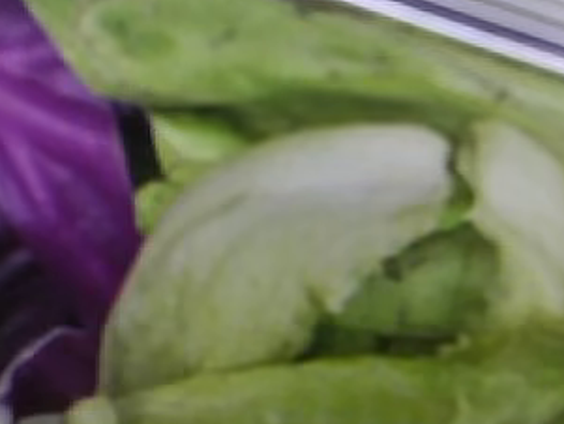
Input: distance from camera to point 85,186?
Output: 11.1 cm
Input: Need depth of point 332,321 from the camera.
Output: 9.7 cm
Input: Could you estimate how far point 287,79 is from the camera?
Output: 9.4 cm
Input: Depth of point 180,25 from the viewer?
Output: 9.5 cm
